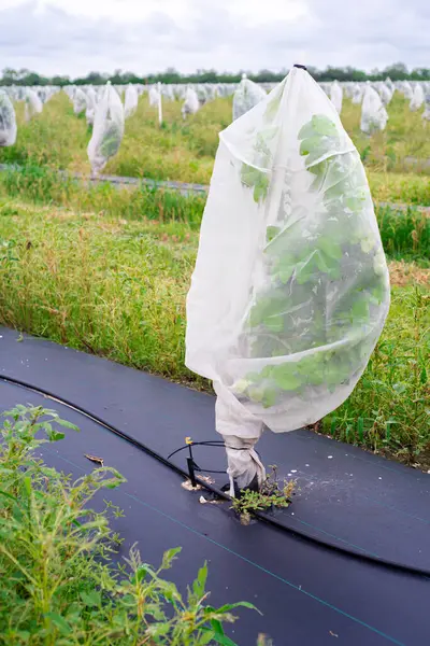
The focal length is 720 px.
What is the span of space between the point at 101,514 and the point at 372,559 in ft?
3.32

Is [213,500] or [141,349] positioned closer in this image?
[213,500]

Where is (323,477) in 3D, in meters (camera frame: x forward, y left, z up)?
(3.11, -0.47, -0.67)

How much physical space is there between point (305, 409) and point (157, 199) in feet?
23.8

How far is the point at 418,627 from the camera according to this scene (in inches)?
87.7

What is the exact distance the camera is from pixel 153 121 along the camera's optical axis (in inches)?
936

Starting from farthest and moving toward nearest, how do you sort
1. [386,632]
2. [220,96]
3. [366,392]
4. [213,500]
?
[220,96]
[366,392]
[213,500]
[386,632]

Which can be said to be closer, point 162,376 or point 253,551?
point 253,551

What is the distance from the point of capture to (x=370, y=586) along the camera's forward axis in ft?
7.95

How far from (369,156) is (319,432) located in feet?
35.3

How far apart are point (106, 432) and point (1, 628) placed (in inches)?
71.2

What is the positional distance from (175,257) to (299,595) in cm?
482

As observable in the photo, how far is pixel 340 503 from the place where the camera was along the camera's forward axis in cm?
292

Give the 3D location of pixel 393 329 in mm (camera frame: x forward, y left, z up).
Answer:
(4082, -1013, -40)

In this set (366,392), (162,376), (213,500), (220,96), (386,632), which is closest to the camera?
(386,632)

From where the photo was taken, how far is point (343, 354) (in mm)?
2564

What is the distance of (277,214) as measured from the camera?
2520mm

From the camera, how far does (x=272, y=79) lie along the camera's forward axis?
4934 centimetres

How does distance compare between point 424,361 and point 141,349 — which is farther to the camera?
point 141,349

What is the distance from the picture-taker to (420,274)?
6324 millimetres

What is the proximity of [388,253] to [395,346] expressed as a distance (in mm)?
3888

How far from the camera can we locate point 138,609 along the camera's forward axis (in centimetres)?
170

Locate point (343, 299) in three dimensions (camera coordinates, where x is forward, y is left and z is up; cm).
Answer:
(254, -45, 8)
